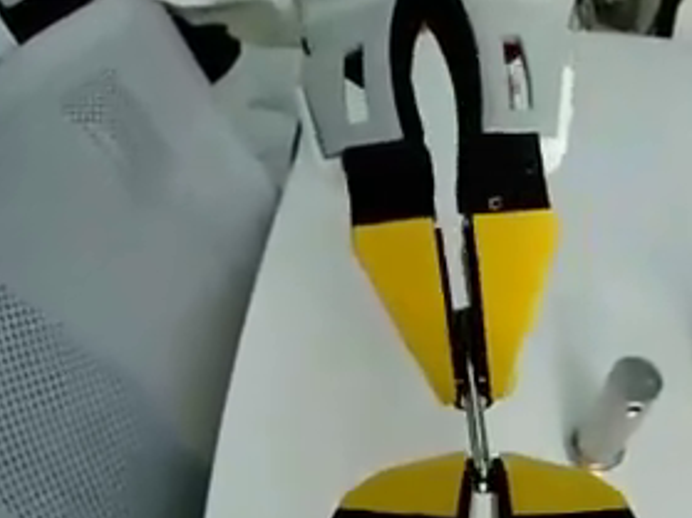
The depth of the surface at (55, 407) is 0.205m.
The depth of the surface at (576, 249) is 0.284m.
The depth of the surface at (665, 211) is 0.295m.
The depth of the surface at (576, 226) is 0.296m.
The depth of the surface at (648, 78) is 0.417m.
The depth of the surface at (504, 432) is 0.217m.
